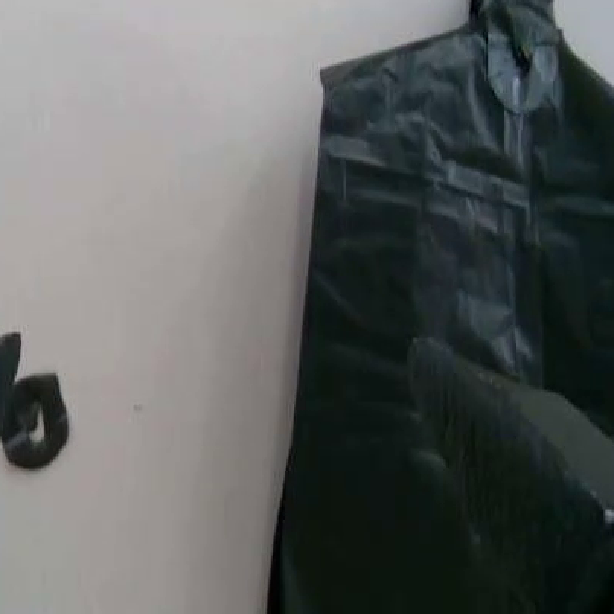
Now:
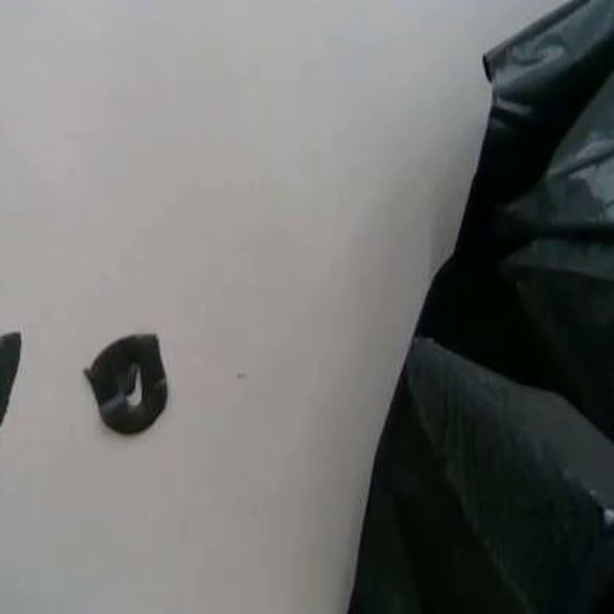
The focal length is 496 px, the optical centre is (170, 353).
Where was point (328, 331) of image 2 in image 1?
[216, 364]
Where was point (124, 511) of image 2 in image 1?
[30, 543]
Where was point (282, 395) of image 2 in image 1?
[177, 425]
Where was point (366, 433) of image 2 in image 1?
[253, 456]
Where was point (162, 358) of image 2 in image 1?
[62, 395]
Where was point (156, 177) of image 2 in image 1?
[52, 222]
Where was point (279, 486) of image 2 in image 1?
[177, 510]
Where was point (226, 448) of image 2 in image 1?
[126, 477]
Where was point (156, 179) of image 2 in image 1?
[52, 223]
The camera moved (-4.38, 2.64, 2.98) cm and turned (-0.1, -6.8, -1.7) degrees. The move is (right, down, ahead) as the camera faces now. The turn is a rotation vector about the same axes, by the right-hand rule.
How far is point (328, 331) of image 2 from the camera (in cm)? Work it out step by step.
In image 1: (216, 364)
Lens distortion: small
With the camera's turn undone = (216, 364) rotated by (0.1, 6.8, 1.7) degrees = (276, 366)
Disparity in x = 276 − 328 = -52 px
Pixels from centre = 276 − 170 = 106 px
Depth = (focal length × move right − pixels from centre × move ahead) / disparity = (496 × (-4.38) − 106 × 2.98) / (-52) = (-2172.48 − 315.88) / (-52) = -2488.36 / (-52) = 47.9 cm
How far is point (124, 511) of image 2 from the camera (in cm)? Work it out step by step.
In image 1: (30, 543)
Lens distortion: small, but non-square pixels can throw off triangulation
Depth by eye ≈ 53.0 cm
